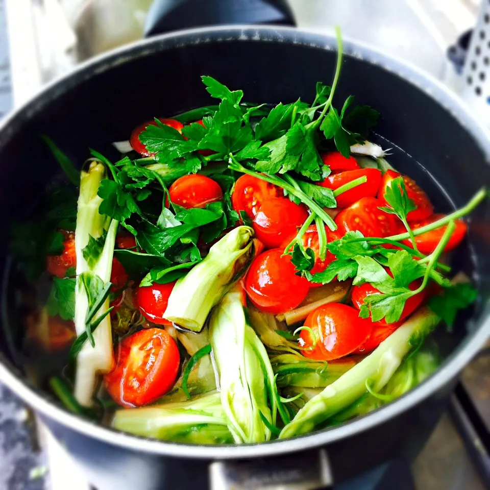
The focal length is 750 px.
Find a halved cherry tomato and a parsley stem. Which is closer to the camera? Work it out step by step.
Halved cherry tomato: at (144, 368), depth ≈ 30.1 cm
Parsley stem: at (288, 188), depth ≈ 33.4 cm
Comparison: 30.1 < 33.4
Closer to the camera: halved cherry tomato
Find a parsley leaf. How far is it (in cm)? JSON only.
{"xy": [452, 301], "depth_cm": 30.3}
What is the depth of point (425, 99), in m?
0.327
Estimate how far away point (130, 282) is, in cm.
32.5
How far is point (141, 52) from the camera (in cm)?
34.6
